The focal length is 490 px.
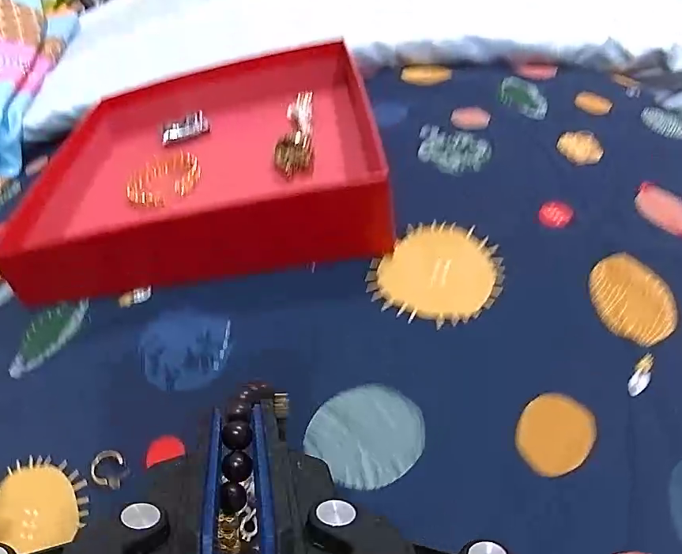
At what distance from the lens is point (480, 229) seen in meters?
0.27

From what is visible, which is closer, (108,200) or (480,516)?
(480,516)

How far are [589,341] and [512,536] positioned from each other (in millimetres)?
98

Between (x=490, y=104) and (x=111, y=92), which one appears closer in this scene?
(x=490, y=104)

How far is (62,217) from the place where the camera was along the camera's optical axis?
0.33 meters

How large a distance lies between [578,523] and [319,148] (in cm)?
29.4

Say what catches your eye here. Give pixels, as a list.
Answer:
- dark bead bracelet (236,465)

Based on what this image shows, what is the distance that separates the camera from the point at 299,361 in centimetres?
22.4

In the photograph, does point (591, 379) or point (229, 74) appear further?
point (229, 74)

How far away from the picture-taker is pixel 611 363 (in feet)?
0.65

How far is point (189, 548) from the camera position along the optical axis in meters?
0.07

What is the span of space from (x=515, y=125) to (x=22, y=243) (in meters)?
0.37

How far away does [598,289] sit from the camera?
0.23 meters

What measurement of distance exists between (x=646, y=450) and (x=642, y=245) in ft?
0.42

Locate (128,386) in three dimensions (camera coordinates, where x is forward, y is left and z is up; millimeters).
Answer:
(224, 105, -55)

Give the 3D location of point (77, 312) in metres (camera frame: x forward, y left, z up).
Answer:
(0.267, 0.159, -0.021)

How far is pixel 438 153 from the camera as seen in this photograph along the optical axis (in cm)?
33.0

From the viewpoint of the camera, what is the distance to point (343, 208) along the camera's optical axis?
0.24 metres
